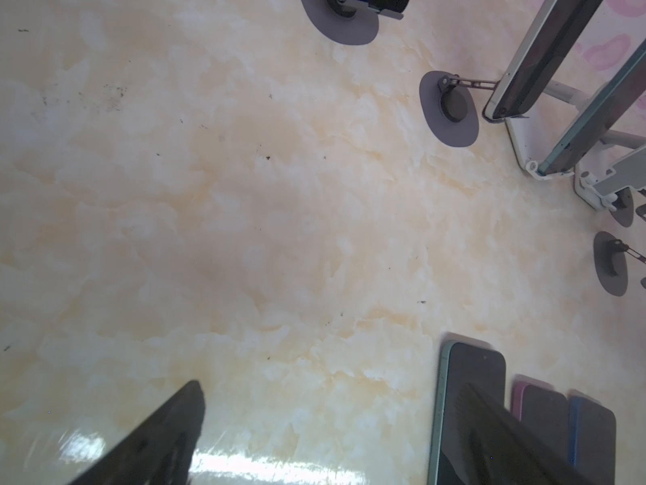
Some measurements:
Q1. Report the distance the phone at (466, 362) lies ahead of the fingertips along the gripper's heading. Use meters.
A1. 0.102 meters

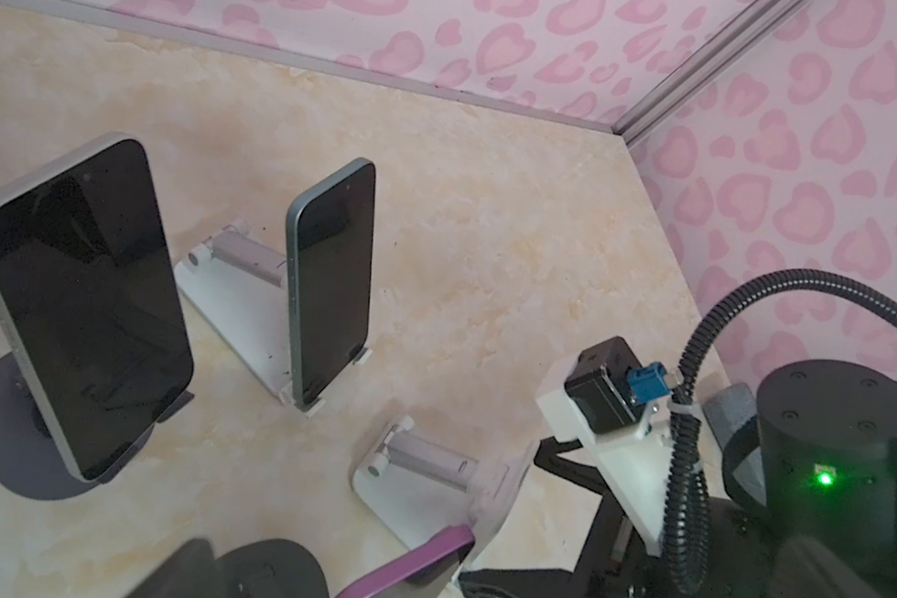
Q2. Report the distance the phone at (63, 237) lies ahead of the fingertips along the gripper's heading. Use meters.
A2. 0.143 meters

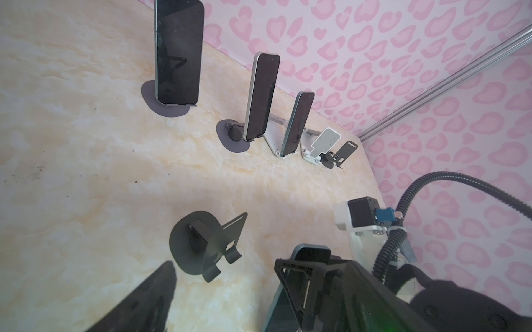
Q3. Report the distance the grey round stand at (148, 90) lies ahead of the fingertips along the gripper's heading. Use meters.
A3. 0.306 meters

